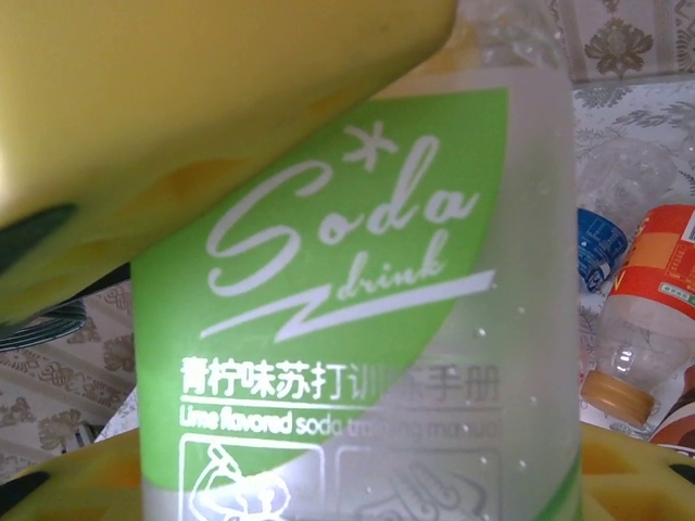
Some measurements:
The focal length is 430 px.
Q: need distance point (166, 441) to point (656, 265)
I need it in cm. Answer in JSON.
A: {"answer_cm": 31.9}
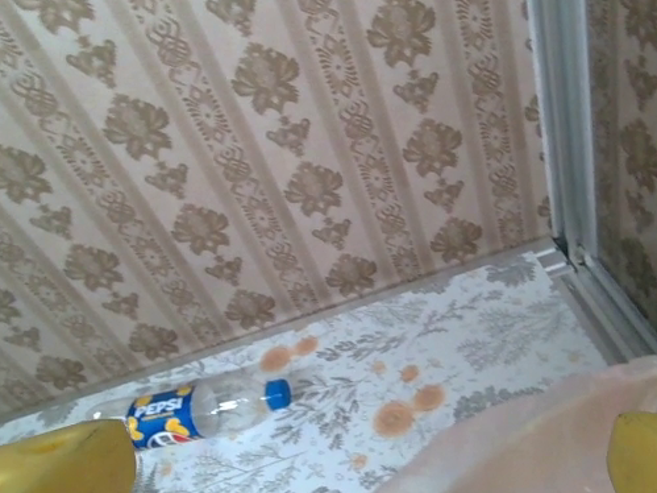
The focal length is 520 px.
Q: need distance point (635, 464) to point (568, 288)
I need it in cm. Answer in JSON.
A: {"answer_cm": 52.1}
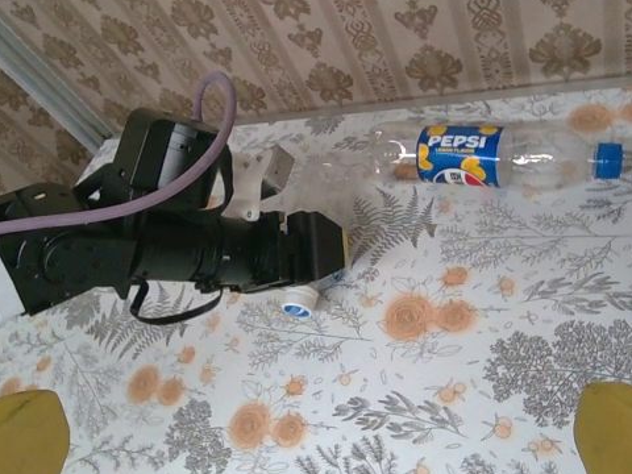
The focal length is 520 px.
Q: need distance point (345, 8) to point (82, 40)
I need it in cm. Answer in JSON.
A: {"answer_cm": 42.8}
